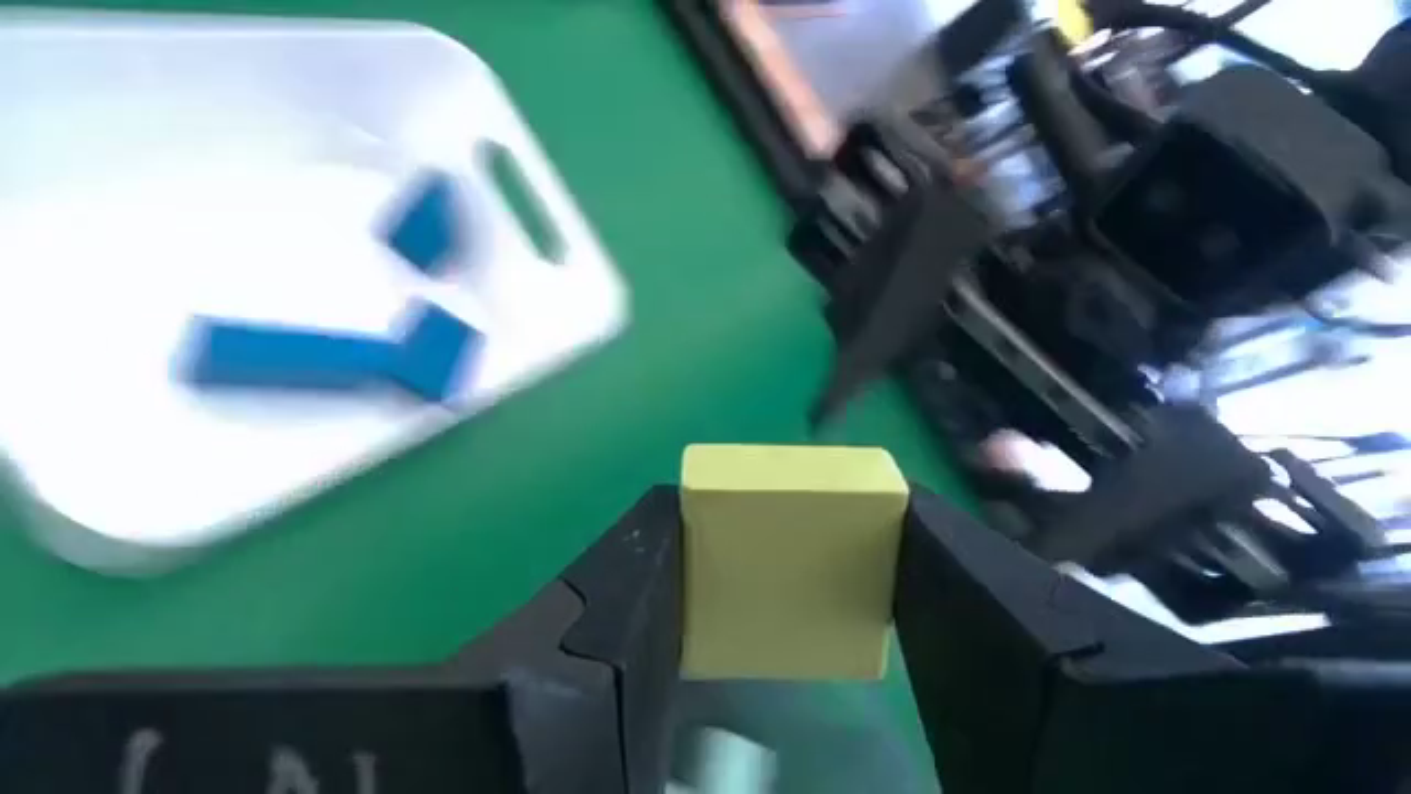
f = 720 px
Of two statements, 'the small blue block at x=437, y=345 is left of the centre' and 'the small blue block at x=437, y=345 is right of the centre', which is true, the first or the second? Answer: The first
Adding atmospheric haze in post, where far objects fade toward gray, which of the yellow block at x=790, y=508 or the small blue block at x=437, y=345 would keep more of its original color? Answer: The yellow block
Measuring how far the yellow block at x=790, y=508 is from the small blue block at x=437, y=345, with the tape's end hooked on the yellow block at x=790, y=508, which way does the tape run across the photo: left or right? Answer: Left
Sorting objects by depth in ascending order, with depth measured from the camera, which comes last, the yellow block at x=790, y=508 or the small blue block at x=437, y=345? Answer: The small blue block
Sorting the yellow block at x=790, y=508 and the small blue block at x=437, y=345 by pixel row counted from the top, largest first, which ends up first in the list: the small blue block at x=437, y=345 or the yellow block at x=790, y=508? Answer: The yellow block
